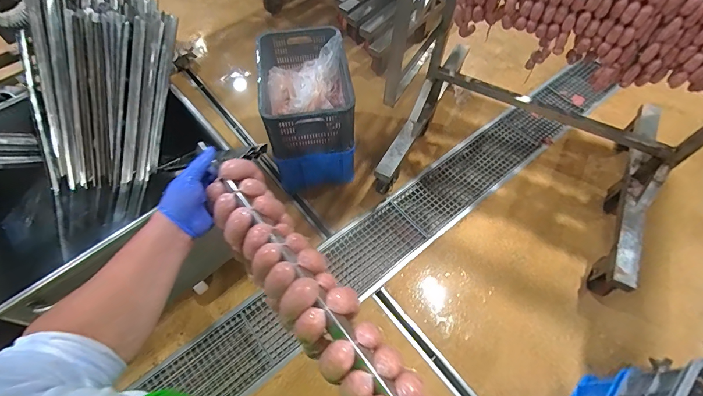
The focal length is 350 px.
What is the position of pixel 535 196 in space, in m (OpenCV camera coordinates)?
(0.874, -0.007, 1.661)

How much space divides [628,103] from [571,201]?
702 mm

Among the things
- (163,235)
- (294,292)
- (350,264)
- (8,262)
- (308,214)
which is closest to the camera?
(294,292)

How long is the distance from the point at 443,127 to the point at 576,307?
3.344ft

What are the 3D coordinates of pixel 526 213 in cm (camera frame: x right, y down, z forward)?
(82.9, 7.3, 165.9)

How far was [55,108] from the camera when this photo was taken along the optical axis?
1067 millimetres

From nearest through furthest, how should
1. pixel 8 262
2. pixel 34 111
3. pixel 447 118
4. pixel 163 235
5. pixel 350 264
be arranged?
pixel 163 235, pixel 8 262, pixel 34 111, pixel 350 264, pixel 447 118

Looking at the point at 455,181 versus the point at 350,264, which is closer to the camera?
the point at 350,264

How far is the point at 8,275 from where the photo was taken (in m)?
0.944

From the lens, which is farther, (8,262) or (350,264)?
(350,264)

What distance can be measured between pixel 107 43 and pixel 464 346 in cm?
157.4

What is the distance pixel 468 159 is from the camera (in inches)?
70.13

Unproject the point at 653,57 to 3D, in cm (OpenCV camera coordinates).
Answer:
(88.2, -41.0, 102.0)

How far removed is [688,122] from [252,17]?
261.0 cm

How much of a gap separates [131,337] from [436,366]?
3.608ft

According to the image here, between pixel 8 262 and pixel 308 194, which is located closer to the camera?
pixel 8 262

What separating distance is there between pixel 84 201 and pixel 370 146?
4.012 ft

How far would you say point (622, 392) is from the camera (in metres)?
1.010

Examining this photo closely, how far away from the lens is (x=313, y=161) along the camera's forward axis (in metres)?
1.519

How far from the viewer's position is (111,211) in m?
1.078

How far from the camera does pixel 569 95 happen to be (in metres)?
1.995

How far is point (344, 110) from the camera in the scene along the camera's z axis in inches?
52.51

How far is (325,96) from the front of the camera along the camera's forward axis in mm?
1545
